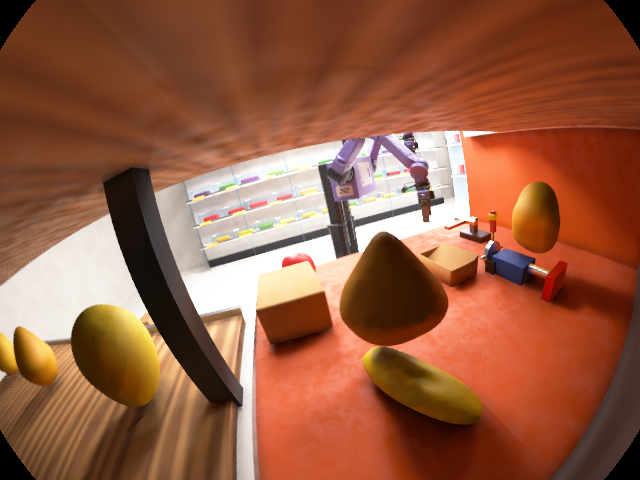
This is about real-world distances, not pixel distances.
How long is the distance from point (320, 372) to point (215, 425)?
0.24m

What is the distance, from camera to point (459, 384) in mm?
250

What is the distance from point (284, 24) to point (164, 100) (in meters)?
0.10

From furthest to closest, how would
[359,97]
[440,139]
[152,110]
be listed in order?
[440,139], [359,97], [152,110]

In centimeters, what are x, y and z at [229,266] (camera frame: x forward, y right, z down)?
(390.8, -167.7, 49.1)

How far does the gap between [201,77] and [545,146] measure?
1.10 meters

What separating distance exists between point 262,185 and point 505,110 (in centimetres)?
405.6

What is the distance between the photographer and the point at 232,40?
0.08 meters

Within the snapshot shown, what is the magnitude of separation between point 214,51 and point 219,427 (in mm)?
473

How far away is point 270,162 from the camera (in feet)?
12.92

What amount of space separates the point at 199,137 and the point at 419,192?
831 millimetres

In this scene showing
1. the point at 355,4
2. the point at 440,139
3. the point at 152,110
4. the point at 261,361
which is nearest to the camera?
the point at 355,4

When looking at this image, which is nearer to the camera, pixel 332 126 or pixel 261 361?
pixel 332 126

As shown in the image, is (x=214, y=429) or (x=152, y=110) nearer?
(x=152, y=110)

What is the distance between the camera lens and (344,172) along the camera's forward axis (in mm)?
1119

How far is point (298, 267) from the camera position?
2.345 feet

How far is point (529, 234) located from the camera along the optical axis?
0.43 metres

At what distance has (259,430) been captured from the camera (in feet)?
0.97

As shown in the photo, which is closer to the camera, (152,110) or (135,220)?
(152,110)

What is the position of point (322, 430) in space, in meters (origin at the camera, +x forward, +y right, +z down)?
(0.286, 0.004, 0.325)

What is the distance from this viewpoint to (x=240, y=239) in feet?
13.60

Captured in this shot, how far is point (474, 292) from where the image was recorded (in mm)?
528

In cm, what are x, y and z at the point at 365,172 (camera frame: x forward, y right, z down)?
(133.7, 28.4, -42.1)
